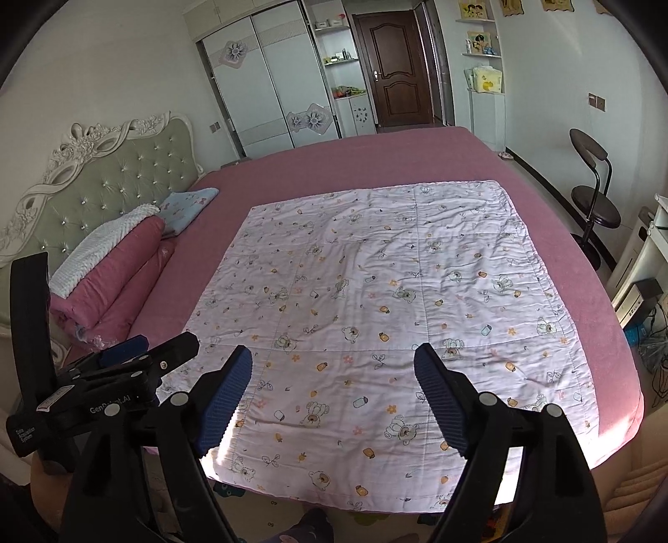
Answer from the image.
[request] Which one is closer up, the spot at pixel column 497, row 90 or the spot at pixel column 326, row 492?
[reply] The spot at pixel column 326, row 492.
[request] Tell me which of the spot at pixel column 269, row 174 and the spot at pixel column 343, row 256 sits nearer to the lens.
[reply] The spot at pixel column 343, row 256.
[request] Does the spot at pixel column 446, row 102 sit beyond the 400 cm mark from the camera? Write 1 for yes and 0 for no.
[reply] 0
[request] how far the spot at pixel column 343, row 256 from the spot at pixel column 292, row 118
Measure in centimeters. Round it.
[reply] 238 cm.
[request] Need depth of the spot at pixel column 292, row 118 from the camera. Measure in centimeters. Round it.
[reply] 235 cm.
[request] From the camera's point of view, is the spot at pixel column 384, row 492 more than 20 cm away? Write 1 for yes and 0 for no.
[reply] 1
[request] distance from the spot at pixel column 446, row 102 to the spot at pixel column 497, row 90, in centimeters? Round it.
[reply] 87 cm.
